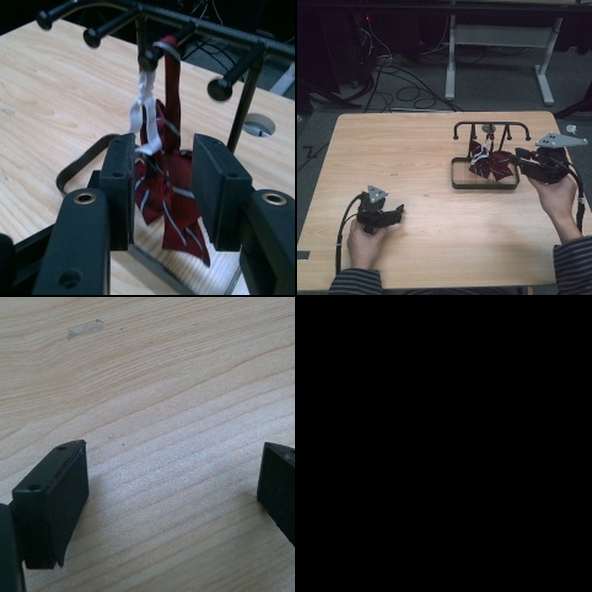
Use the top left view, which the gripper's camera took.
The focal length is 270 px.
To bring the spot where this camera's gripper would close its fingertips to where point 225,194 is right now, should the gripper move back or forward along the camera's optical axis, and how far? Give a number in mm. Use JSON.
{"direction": "back", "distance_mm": 36}

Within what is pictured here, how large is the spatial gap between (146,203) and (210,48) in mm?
1679

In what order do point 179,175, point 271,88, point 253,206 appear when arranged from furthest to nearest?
point 271,88
point 179,175
point 253,206

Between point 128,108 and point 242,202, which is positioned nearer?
point 242,202

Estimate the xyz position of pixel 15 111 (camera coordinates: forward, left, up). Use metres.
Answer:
(0.404, 0.203, 0.056)

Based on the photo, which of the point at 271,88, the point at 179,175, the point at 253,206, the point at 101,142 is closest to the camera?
the point at 253,206

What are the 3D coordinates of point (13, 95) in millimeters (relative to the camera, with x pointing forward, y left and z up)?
(430, 218, 85)

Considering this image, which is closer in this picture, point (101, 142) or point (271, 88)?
point (101, 142)

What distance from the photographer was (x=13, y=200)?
30.0 cm

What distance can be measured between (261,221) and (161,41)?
11.7cm

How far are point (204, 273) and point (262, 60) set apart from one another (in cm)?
18.5

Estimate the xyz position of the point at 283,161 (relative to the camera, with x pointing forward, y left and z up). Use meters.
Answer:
(0.335, -0.169, -0.018)

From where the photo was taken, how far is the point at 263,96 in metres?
0.422

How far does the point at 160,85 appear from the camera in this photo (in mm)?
444

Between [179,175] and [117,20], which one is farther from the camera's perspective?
[179,175]

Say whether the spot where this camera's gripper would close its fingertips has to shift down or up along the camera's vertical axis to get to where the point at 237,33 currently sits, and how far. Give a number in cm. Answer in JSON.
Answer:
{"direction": "up", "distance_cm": 7.3}

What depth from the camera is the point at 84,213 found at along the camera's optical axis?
0.064 metres

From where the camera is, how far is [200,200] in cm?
9.6

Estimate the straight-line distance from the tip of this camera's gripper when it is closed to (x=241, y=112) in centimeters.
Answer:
10.1

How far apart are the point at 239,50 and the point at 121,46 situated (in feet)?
4.631

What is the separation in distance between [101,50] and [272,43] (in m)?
0.426

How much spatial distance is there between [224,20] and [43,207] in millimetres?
1748

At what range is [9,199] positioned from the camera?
301 millimetres

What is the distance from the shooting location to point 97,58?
0.503 m

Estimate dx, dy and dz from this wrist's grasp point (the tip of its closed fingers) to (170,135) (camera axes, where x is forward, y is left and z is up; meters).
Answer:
(0.086, -0.010, 0.015)

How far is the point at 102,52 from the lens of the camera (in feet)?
1.695

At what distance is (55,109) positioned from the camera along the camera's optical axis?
0.404 metres
